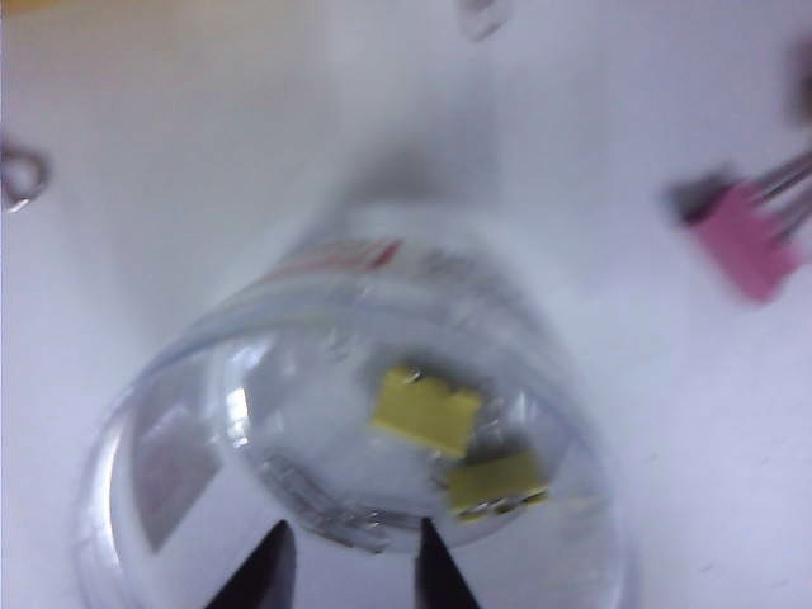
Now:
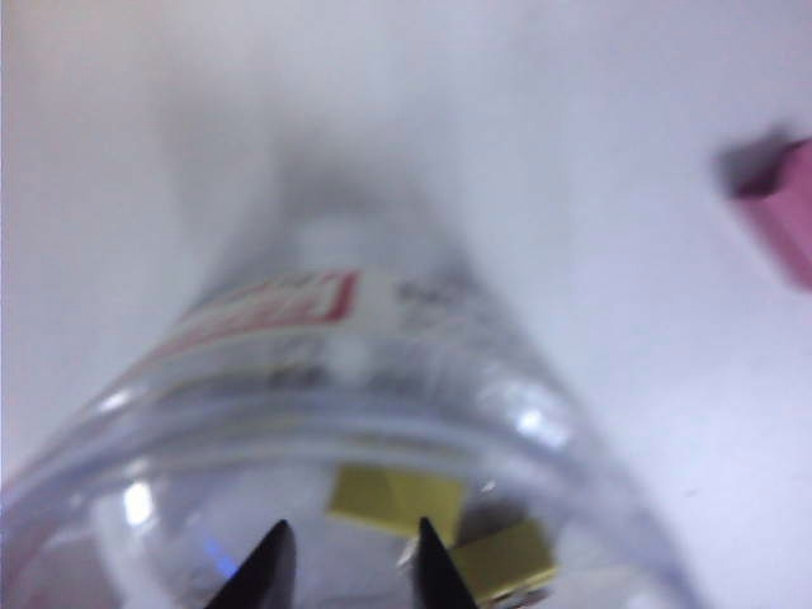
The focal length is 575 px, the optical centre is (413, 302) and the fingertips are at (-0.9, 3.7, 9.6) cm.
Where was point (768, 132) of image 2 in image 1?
[706, 176]
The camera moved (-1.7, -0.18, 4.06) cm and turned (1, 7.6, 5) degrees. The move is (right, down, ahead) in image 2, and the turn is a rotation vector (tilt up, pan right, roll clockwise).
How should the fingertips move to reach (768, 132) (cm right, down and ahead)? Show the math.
In image 1: (706, 176)
Lens distortion: small
With the camera's turn undone = (706, 176) rotated by (-1, -7.6, -5) degrees = (604, 173)
Shift in x = 604 - 768 = -164 px
Pixels from centre = 604 - 413 = 191 px
Depth = (focal length * move right - pixels from centre * move ahead) / shift = (575 * (-1.7) - 191 * 4.06) / (-164) = (-977.5 - 775.46) / (-164) = -1752.96 / (-164) = 10.7 cm
Right of the camera = (x - centre x) * depth / focal length = (768 - 413) * 10.7 / 575 = 6.6 cm
Down from the camera = (y - centre y) * depth / focal length = (132 - 302) * 10.7 / 575 = -3.2 cm
From the fingertips = (right, down, depth) - fingertips = (6.6, -3.2, 10.7) - (-0.9, 3.7, 9.6) = (7.5, -6.9, 1.1) cm
Would closing now pinch that exact spot? no
